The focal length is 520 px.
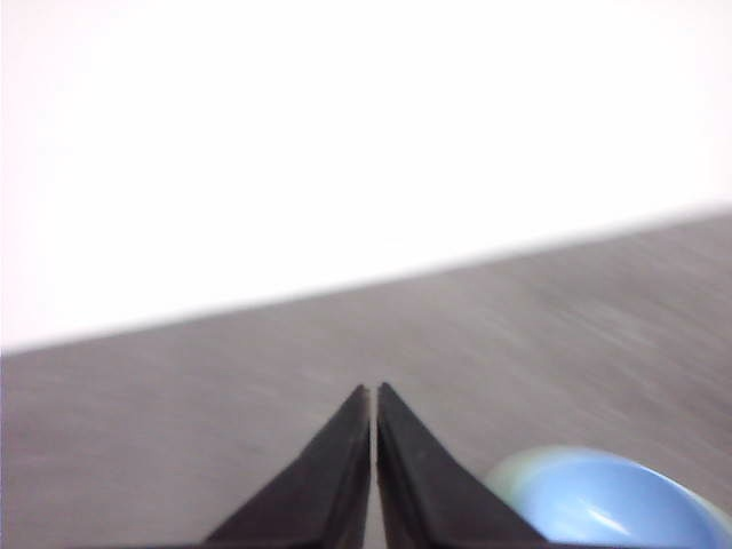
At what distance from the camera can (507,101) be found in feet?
2.514

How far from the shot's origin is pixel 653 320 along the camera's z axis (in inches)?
27.63

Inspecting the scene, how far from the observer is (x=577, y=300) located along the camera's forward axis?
0.755m

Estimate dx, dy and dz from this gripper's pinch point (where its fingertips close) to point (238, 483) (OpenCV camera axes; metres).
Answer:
(-0.125, 0.160, 0.352)

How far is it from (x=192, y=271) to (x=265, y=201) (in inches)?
5.38

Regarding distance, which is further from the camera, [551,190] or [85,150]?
[551,190]

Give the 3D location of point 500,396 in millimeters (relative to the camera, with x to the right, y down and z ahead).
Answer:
(139, 134, 574)

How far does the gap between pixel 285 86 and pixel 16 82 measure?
289 mm

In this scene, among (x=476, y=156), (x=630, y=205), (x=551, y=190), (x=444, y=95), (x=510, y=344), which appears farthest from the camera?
(x=630, y=205)

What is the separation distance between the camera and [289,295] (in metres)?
0.768

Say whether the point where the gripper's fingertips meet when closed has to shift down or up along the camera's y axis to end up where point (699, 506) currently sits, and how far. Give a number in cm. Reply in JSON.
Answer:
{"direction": "down", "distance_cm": 13.9}

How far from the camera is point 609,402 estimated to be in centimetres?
56.3

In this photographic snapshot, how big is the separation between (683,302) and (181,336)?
2.290 feet

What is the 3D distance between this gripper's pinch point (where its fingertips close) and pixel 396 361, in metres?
0.513

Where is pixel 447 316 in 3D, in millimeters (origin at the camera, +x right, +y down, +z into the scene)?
(102, 57, 723)

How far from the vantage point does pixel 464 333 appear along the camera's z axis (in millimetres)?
684

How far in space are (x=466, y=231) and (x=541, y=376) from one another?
0.308 m

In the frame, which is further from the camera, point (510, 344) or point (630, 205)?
point (630, 205)

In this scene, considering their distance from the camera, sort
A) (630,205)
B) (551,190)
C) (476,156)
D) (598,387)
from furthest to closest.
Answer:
(630,205), (551,190), (476,156), (598,387)

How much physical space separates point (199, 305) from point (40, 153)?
0.861ft

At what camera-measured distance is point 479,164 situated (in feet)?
2.608

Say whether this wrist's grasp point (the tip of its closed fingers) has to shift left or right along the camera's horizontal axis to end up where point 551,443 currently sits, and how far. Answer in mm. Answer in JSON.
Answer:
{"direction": "right", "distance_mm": 173}

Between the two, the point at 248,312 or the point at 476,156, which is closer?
the point at 248,312

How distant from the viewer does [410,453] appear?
0.088m

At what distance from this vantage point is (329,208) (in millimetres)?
738

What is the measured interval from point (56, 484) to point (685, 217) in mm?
1069

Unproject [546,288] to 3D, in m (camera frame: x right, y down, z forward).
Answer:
(0.259, 0.021, 0.784)
